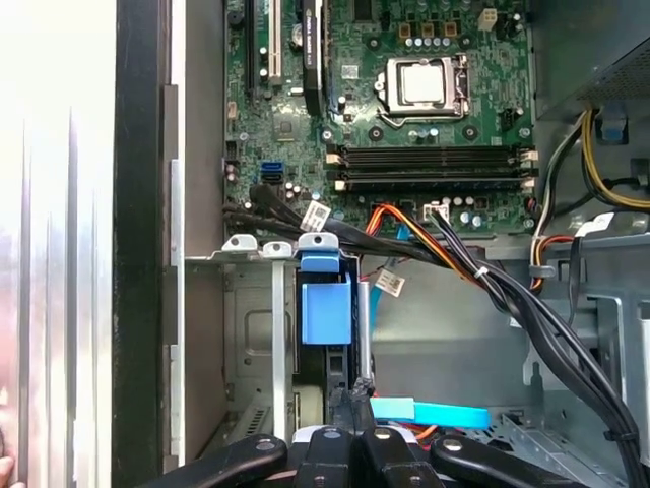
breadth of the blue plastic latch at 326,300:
2.1 cm
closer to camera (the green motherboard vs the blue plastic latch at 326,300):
The blue plastic latch
